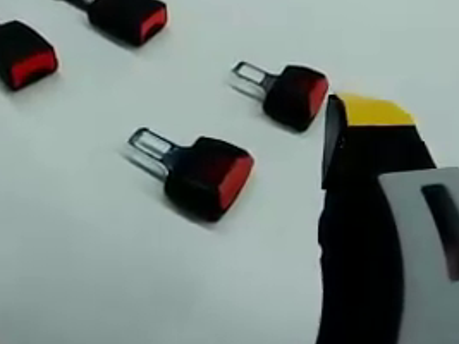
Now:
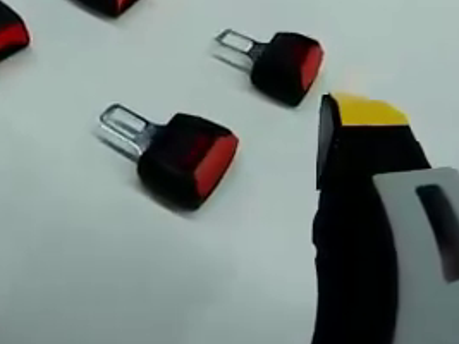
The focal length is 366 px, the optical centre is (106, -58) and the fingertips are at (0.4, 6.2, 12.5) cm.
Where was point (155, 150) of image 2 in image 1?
[181, 169]
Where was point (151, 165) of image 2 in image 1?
[178, 183]
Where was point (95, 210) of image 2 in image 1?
[123, 224]
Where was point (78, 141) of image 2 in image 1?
[107, 162]
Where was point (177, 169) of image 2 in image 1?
[205, 185]
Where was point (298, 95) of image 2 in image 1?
[305, 121]
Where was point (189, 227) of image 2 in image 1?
[211, 238]
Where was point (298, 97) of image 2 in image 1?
[305, 123]
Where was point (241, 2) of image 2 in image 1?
[253, 34]
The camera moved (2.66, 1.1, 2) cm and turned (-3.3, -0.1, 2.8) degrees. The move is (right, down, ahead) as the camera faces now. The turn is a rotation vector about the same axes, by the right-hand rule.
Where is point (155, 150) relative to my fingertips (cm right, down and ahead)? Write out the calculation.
Same point in image 1: (181, 169)
Lens distortion: too large to triangulate
Estimated depth: about 17.8 cm
Right of the camera: about 2.7 cm
Down from the camera: about 11.6 cm
From the fingertips = (right, down, depth) - fingertips = (2.7, 11.6, 17.8) - (0.4, 6.2, 12.5) = (2.3, 5.4, 5.3) cm
If I closed now, would that point be between the fingertips? no
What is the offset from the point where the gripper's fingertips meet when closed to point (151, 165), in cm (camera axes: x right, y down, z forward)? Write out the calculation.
Same point in image 1: (178, 183)
Lens distortion: too large to triangulate
Estimated depth: about 17.3 cm
Right of the camera: about 2.4 cm
Down from the camera: about 12.3 cm
From the fingertips = (right, down, depth) - fingertips = (2.4, 12.3, 17.3) - (0.4, 6.2, 12.5) = (2.0, 6.1, 4.8) cm
If I closed now, would that point be between the fingertips? no
